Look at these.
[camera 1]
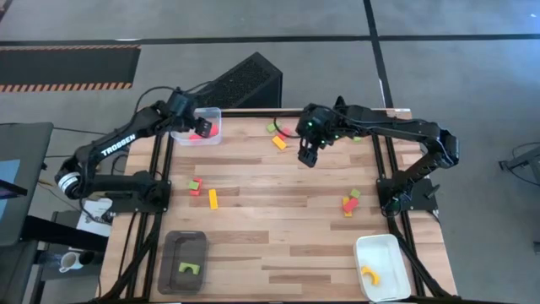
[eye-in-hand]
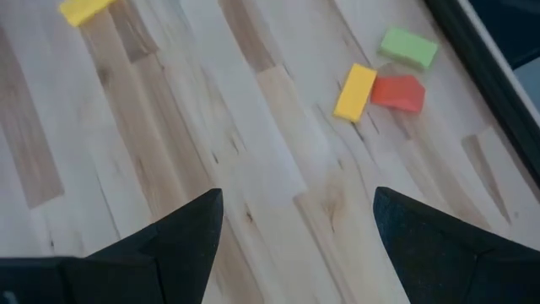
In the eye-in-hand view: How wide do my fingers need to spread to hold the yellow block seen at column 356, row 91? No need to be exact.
Close to 3 cm.
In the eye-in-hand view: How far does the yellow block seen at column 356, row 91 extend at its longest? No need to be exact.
Looks like 6 cm.
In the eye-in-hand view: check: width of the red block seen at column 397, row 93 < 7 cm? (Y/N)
Y.
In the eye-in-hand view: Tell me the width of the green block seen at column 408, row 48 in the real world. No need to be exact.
Just about 3 cm.
